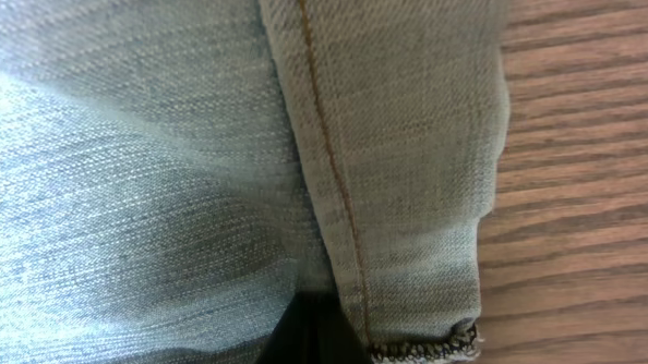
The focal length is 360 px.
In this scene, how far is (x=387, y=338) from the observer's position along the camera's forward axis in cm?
9.5

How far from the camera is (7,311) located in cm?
8.9

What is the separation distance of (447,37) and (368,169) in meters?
0.029

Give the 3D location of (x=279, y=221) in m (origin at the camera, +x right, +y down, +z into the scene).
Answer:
(-0.010, 0.009, 0.082)

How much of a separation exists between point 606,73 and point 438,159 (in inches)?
1.45

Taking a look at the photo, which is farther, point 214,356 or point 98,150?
point 214,356

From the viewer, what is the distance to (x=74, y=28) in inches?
2.50

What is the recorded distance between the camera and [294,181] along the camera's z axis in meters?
0.076

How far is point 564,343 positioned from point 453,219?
0.054m

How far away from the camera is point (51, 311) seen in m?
0.089

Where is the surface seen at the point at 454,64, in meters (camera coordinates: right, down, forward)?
(0.025, -0.022, 0.068)

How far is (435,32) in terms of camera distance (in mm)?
65

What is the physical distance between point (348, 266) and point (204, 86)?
52 millimetres

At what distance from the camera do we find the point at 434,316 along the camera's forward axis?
9.3 cm

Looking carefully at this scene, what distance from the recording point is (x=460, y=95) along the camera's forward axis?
70 mm

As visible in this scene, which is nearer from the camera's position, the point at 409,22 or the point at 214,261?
the point at 409,22

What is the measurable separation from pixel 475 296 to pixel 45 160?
107 mm

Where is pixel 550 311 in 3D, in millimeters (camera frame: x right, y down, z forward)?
(60, 34, 94)

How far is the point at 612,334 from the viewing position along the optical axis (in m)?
0.096

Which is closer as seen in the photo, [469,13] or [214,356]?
[469,13]

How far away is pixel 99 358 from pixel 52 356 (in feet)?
0.042
